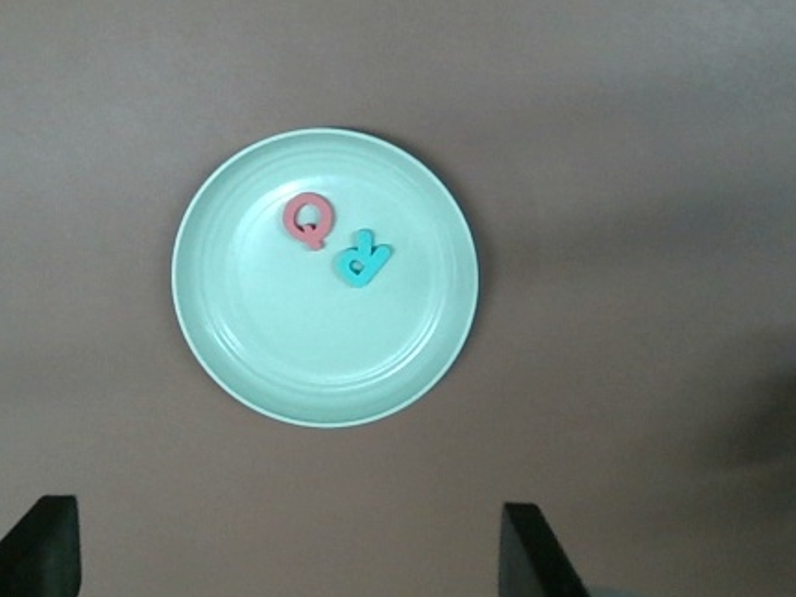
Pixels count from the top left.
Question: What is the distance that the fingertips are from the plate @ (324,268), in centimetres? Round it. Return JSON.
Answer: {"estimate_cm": 33}

